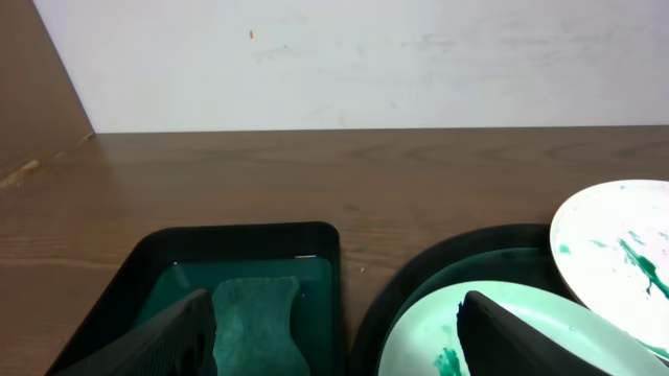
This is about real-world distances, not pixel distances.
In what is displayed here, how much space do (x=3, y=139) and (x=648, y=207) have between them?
2.712ft

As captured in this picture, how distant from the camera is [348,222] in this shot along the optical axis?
39.4cm

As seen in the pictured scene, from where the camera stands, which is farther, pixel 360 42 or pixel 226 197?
pixel 360 42

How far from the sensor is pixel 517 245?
33.8 cm

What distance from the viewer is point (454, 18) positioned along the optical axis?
506 mm

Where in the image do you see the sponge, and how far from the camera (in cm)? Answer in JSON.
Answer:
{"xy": [256, 313], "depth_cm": 25.8}

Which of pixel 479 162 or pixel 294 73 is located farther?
pixel 294 73

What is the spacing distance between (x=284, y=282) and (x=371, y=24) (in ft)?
1.374

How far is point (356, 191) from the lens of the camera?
44.9cm

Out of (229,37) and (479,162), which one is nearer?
(479,162)

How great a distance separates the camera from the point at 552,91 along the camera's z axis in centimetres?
55.5

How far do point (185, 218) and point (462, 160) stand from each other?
39.1 centimetres

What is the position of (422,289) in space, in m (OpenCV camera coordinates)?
(0.077, 0.090, 0.301)

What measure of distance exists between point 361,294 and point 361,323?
4.7 centimetres

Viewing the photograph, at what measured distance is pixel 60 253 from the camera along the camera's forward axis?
375 millimetres

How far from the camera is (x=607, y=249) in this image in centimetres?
29.9

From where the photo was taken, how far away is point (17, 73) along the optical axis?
0.528m

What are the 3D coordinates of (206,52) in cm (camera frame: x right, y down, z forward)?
(-21.8, -22.8, 56.6)
